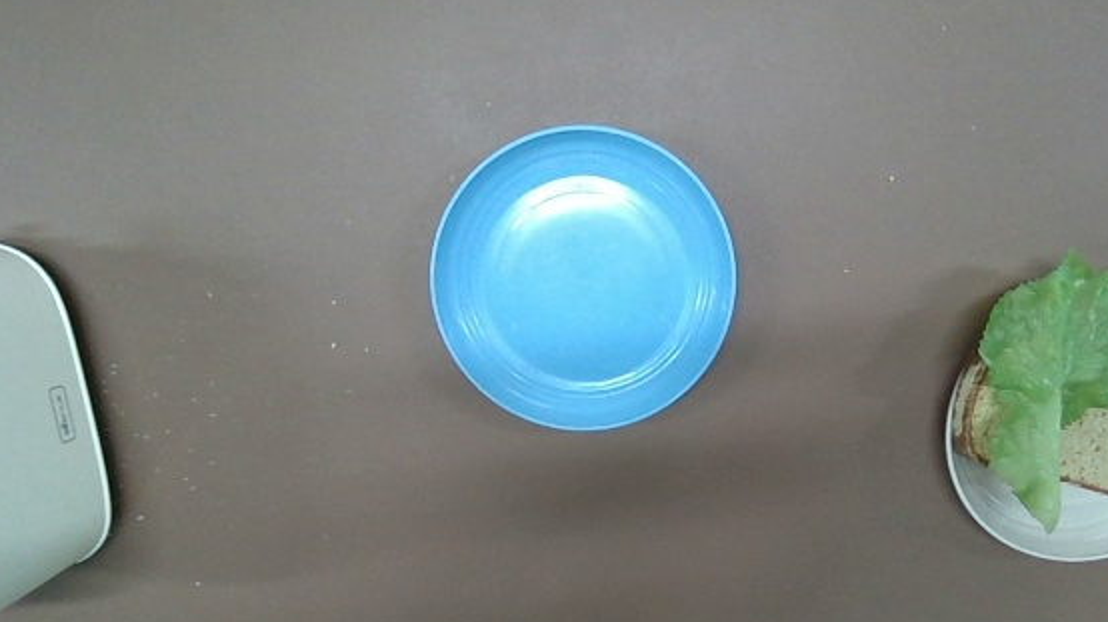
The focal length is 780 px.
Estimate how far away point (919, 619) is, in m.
0.573
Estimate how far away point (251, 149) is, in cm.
51.1
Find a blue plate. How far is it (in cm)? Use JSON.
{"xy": [585, 279], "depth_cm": 52.0}
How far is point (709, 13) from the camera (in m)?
0.491
